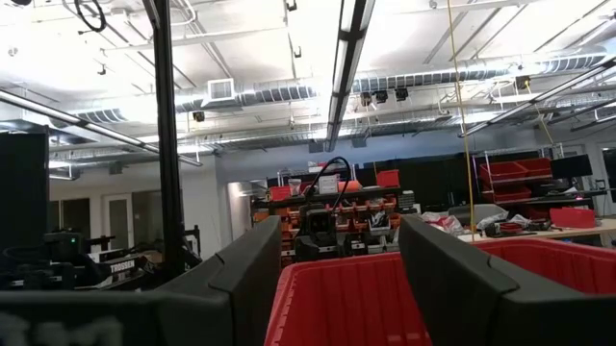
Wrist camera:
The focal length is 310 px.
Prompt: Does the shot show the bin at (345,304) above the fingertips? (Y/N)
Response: N.

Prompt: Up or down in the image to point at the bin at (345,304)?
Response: Judging by the wrist camera, the tool tip reaches alignment with the bin at (345,304) by moving down.

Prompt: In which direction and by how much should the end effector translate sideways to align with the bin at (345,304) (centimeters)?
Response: To line the gripper up with the bin at (345,304), it needs to move 4.3 centimetres right.

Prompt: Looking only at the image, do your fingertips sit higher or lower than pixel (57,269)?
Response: In the image, the fingertips appear higher than pixel (57,269).

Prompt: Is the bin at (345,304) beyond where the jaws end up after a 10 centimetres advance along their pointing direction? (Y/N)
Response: Y

